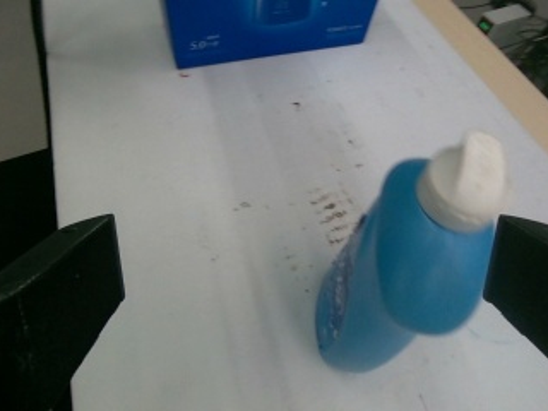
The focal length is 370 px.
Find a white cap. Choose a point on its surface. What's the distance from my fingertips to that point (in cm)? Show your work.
Where the fingertips would meet: pixel (297, 226), depth ~ 11.2 cm
White cap: pixel (464, 187), depth ~ 14.0 cm
Forward = object depth - fingertip depth = 14.0 - 11.2 = 2.8 cm
Right of the fingertips ~ 6.5 cm
Down from the fingertips ~ -1.3 cm
Straight-line distance = sqrt(forward**2 + right**2 + down**2) = sqrt(2.8**2 + 6.5**2 + (-1.3)**2) = 7.2 cm
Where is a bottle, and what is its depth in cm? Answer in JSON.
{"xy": [401, 290], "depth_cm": 15.5}
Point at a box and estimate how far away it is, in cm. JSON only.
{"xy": [225, 29], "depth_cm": 41.1}
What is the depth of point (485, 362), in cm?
29.0
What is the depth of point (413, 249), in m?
0.152
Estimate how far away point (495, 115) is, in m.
0.436
